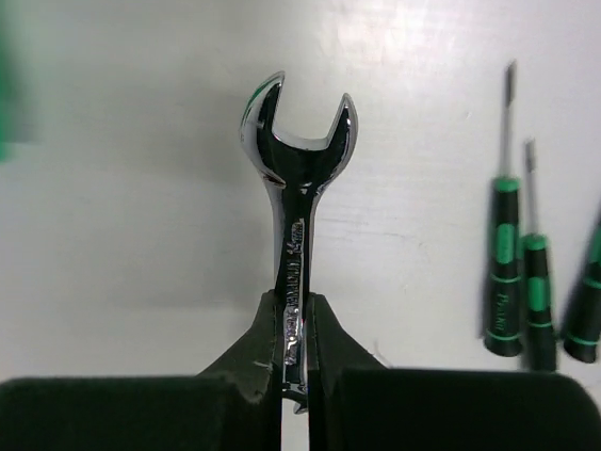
[request] Please compare the point at (337, 262) and the point at (372, 100) and say which is nearer to the camera.
[reply] point at (372, 100)
[request] I need to know if the silver open-ended wrench is closer than 6 inches to the camera. Yes or no? Not visible? Then just say "can't see it".
[reply] Yes.
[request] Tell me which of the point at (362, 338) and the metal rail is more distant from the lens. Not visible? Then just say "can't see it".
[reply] can't see it
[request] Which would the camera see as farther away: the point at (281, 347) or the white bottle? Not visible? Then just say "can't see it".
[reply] can't see it
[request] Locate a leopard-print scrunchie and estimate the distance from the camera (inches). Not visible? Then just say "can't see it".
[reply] can't see it
